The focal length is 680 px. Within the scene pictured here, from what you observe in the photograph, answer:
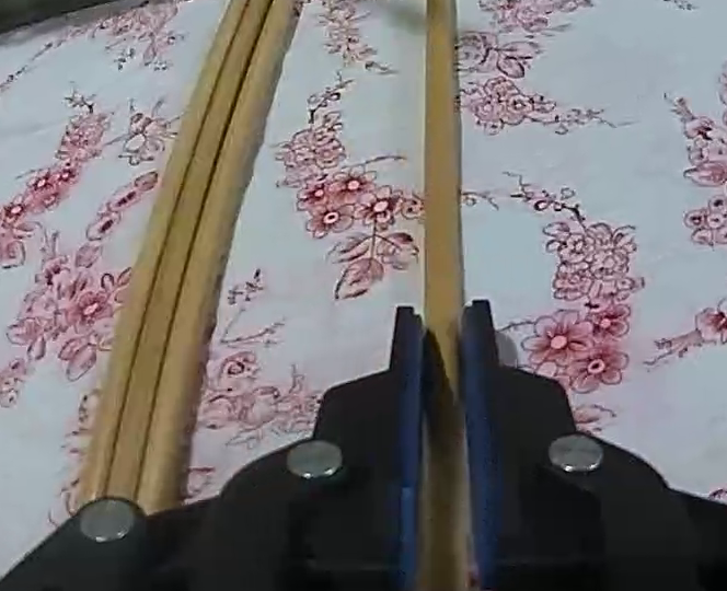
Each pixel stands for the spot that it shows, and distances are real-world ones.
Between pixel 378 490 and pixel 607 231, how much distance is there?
90mm

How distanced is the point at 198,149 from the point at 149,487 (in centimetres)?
9.0

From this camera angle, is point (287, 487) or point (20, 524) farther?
point (20, 524)

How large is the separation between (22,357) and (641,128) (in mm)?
166

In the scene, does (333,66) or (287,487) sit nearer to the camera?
(287,487)

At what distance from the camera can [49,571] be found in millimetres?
63

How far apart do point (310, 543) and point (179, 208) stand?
0.110 meters

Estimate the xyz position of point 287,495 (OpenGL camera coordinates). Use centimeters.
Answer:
(-0.9, -2.3, -7.6)

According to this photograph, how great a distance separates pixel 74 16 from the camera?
23.2cm

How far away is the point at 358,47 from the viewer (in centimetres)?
19.0

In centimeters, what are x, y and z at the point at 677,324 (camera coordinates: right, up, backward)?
(6.3, -0.8, -12.8)

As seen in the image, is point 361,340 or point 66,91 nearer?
point 361,340

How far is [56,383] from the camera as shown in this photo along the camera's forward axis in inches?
5.88

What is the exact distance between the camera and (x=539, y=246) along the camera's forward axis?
14.3 centimetres

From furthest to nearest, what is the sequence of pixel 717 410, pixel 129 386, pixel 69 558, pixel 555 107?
1. pixel 555 107
2. pixel 129 386
3. pixel 717 410
4. pixel 69 558

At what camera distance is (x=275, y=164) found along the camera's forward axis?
6.72 inches

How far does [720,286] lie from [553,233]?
39 millimetres

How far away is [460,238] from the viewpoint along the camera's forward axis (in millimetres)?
147

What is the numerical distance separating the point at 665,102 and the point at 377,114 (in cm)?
7.7

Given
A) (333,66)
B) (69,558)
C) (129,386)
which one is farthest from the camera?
(333,66)

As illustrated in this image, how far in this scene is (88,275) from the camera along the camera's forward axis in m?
0.164

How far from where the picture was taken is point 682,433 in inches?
4.59

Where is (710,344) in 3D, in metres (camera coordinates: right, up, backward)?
(0.069, -0.012, -0.124)
